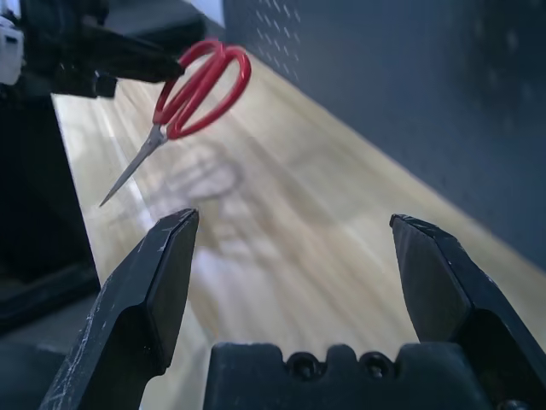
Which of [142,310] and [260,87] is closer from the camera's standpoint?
[142,310]

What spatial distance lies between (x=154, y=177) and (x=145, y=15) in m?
0.656

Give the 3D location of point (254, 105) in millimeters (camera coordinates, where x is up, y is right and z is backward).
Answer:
(119, -16, -421)

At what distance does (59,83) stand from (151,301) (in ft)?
0.754

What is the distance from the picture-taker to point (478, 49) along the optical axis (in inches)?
9.21

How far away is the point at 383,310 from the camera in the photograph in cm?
22.9

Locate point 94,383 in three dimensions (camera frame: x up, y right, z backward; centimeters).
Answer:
(-3.4, -3.2, -6.2)

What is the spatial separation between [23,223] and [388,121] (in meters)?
0.865

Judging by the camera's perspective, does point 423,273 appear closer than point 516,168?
Yes

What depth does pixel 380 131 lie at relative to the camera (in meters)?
0.349

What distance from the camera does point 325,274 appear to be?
251 mm

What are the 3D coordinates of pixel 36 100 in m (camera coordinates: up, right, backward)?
(0.203, -0.464, -0.677)

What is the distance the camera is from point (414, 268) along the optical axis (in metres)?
0.110

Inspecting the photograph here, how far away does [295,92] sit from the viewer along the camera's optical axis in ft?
1.436

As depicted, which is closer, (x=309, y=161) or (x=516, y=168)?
(x=516, y=168)

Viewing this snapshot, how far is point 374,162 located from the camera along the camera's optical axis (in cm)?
33.8

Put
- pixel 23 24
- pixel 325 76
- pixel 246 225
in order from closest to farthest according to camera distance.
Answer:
pixel 23 24 < pixel 246 225 < pixel 325 76

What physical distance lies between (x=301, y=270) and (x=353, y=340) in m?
0.062

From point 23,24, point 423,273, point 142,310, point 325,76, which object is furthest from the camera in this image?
point 325,76

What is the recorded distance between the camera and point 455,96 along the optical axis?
0.860 ft

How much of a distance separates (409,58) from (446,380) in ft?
0.946

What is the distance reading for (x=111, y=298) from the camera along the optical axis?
0.257 feet

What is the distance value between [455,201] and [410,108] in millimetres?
91
